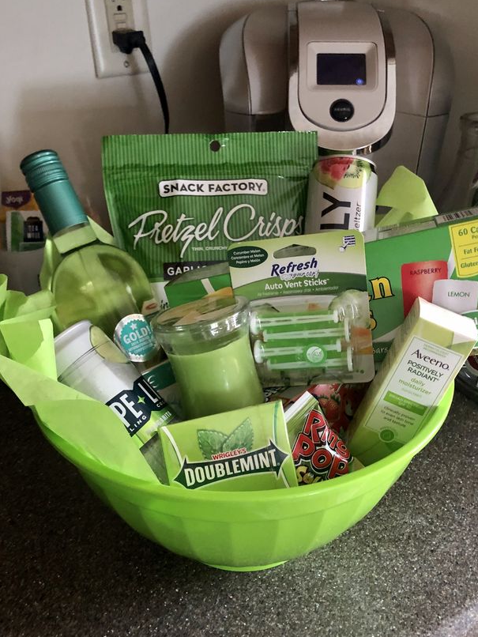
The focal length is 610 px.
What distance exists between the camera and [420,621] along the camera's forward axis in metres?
0.47

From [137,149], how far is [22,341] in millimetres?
304

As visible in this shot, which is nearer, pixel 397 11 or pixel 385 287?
pixel 385 287

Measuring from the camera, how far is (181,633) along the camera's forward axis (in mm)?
470

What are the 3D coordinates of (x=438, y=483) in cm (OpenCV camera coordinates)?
(20, 17, 60)

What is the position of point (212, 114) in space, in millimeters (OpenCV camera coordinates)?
(-43, -338, 1034)

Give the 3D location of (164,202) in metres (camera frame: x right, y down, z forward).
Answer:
(-0.08, -0.13, 0.70)

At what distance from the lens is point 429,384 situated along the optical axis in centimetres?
48

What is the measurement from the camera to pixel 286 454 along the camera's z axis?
45cm

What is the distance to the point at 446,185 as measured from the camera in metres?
0.92

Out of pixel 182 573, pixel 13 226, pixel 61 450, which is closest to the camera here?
pixel 61 450

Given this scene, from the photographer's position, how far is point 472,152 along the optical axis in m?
0.84

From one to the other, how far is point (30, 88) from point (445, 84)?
566 millimetres

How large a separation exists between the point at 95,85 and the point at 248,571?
72 centimetres

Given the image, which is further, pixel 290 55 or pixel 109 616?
pixel 290 55

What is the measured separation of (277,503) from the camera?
1.30 ft

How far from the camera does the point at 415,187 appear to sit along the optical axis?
0.67m

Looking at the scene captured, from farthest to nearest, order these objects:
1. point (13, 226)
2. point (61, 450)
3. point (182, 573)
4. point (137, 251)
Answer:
point (13, 226) > point (137, 251) > point (182, 573) > point (61, 450)

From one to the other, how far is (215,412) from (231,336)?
0.07 m

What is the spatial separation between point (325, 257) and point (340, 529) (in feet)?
0.77

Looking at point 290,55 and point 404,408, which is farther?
point 290,55

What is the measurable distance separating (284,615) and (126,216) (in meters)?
0.45

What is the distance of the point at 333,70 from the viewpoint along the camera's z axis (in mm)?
772
